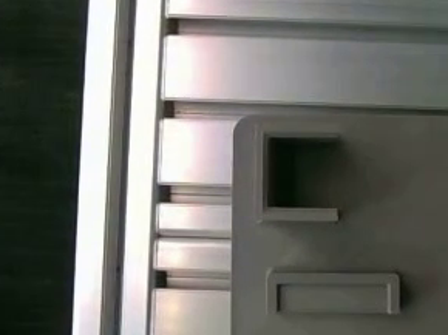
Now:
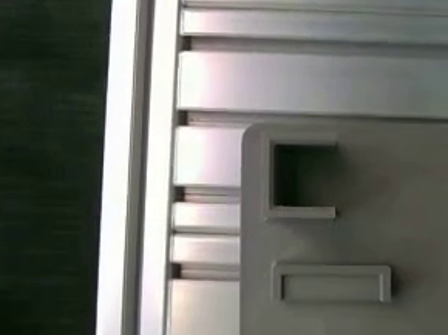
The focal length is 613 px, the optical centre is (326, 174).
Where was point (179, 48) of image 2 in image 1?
[165, 33]
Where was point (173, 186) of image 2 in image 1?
[158, 184]
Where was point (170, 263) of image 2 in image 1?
[154, 270]
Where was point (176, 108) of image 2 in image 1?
[161, 99]
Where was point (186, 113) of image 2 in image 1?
[172, 104]
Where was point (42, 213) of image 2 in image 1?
[35, 214]
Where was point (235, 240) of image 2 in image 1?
[227, 244]
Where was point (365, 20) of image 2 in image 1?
[369, 2]
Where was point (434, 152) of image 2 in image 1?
[447, 146]
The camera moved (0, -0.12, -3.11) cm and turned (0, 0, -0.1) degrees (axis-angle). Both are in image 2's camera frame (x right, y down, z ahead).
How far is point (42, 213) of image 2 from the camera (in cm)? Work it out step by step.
Match in image 1: (35, 214)
Lens distortion: small
Corrected for the turn = (35, 214) rotated by (0, 0, 0.1) degrees = (35, 213)
Shift in x = 35 - 42 = -7 px, too small to triangulate
Estimated depth ≈ 115.1 cm
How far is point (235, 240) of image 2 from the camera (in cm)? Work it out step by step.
Match in image 1: (227, 244)
Lens distortion: small
Corrected for the turn = (227, 244) rotated by (0, 0, 0.1) degrees = (227, 244)
Shift in x = 227 - 235 = -8 px, too small to triangulate
Estimated depth ≈ 31.8 cm
